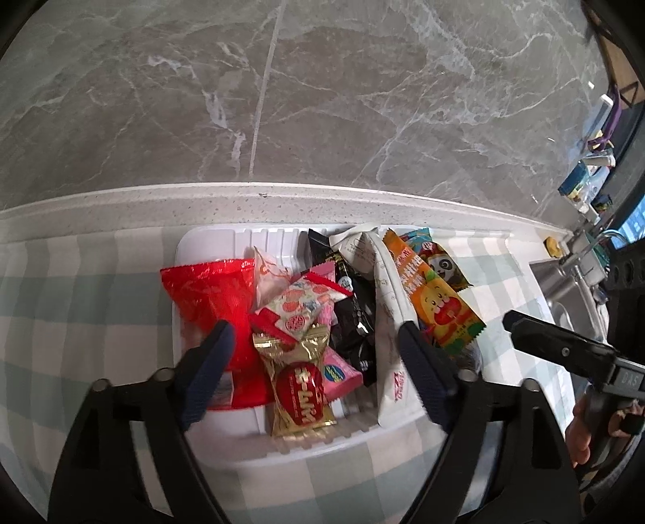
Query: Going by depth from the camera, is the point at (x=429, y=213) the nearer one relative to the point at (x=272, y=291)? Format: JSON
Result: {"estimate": false}
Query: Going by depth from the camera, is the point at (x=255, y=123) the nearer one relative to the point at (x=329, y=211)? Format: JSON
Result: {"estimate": true}
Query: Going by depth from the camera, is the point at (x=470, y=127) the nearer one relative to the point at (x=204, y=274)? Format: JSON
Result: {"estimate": false}
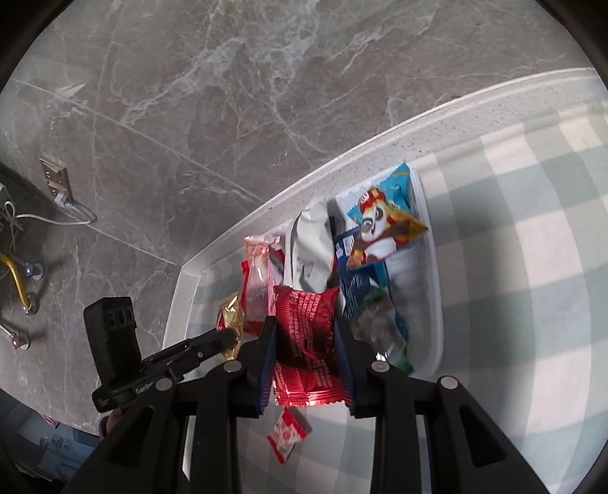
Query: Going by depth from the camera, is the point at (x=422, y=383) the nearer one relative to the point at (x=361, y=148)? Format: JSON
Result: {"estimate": true}
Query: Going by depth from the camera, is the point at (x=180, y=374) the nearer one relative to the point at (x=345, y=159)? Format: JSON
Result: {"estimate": true}
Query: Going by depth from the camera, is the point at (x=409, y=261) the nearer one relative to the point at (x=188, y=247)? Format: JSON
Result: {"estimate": true}
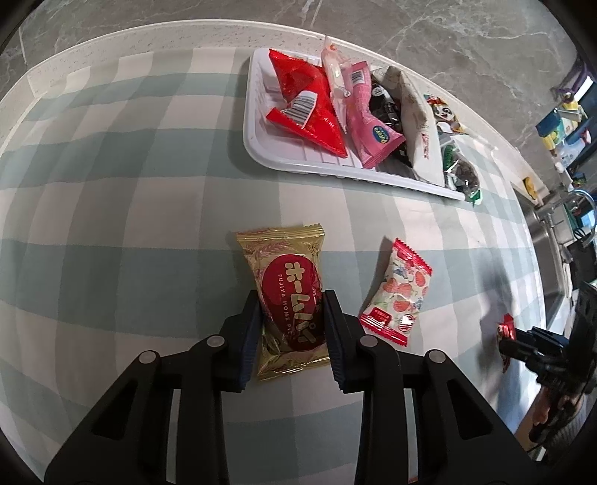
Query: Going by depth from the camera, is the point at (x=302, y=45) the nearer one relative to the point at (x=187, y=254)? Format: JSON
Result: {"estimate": false}
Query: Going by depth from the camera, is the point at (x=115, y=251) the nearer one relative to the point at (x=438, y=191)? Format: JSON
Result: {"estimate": true}
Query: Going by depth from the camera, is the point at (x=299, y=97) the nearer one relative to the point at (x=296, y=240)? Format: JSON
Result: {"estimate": false}
